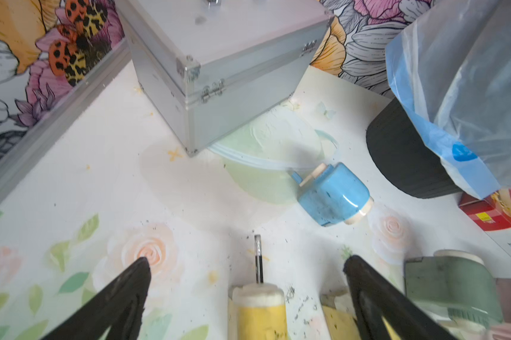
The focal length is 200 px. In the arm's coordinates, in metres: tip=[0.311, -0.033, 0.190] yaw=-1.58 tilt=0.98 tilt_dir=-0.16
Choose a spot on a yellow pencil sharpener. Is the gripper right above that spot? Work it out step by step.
Yellow pencil sharpener: pixel (257, 313)
Where the gripper would land: (220, 271)
Error right in the picture ≈ 0.027 m
Error up in the picture ≈ -0.030 m
Picture right, in the arm's axes = (cos(yaw), sin(yaw)) = (cos(-1.58), sin(-1.58)) = (-0.009, -1.000)
Picture up, in the arm's axes = (-sin(yaw), cos(yaw)) = (1.000, -0.009)
Move = error right × picture right + error up × picture up = 0.027 × (-0.009, -1.000) + (-0.030) × (1.000, -0.009) = (-0.030, -0.027) m
Target = tip + move = (0.311, -0.033) + (-0.030, -0.027) = (0.281, -0.060) m
Distance to move = √((-0.030)² + (-0.027)²) = 0.040 m
Lined up (within 0.02 m)? 0.040 ≥ 0.02, so no
